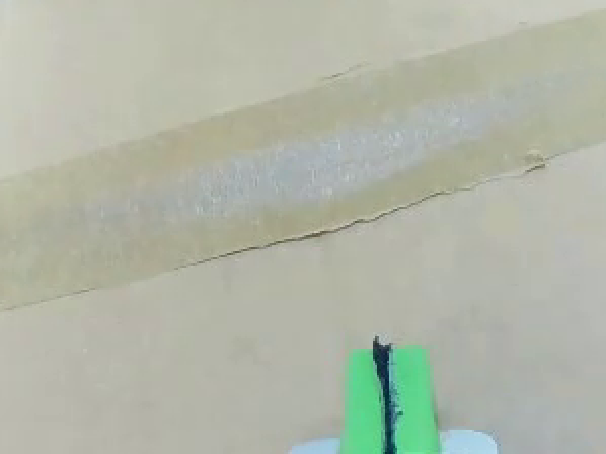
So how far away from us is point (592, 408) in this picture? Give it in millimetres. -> Approximately 141 mm
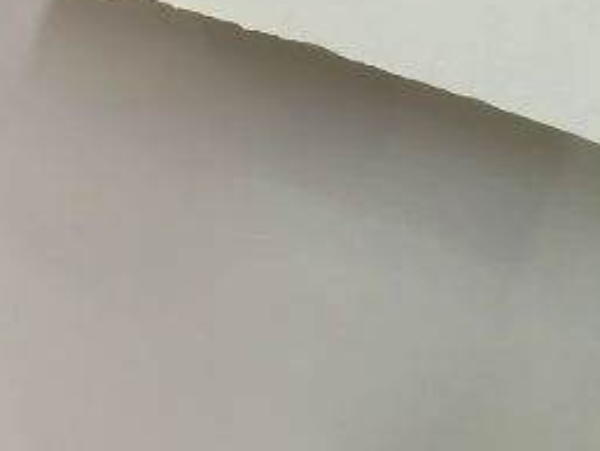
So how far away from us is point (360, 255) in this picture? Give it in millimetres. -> Approximately 392 mm
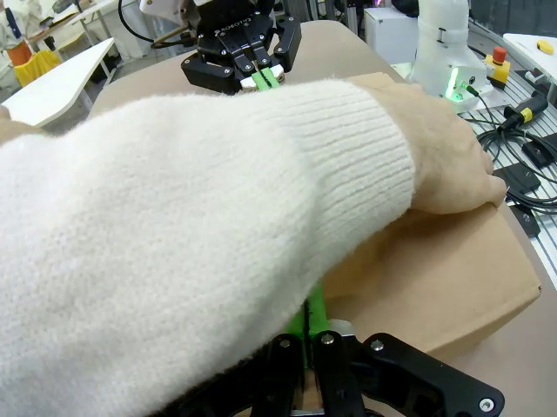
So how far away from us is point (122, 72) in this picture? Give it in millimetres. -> Approximately 3124 mm
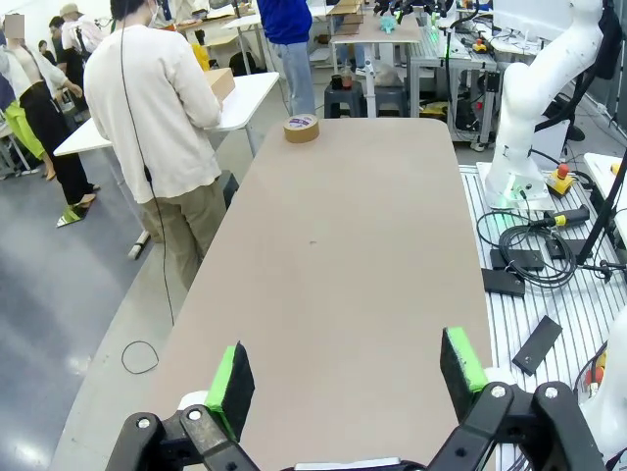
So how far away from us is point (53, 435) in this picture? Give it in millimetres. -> Approximately 1292 mm
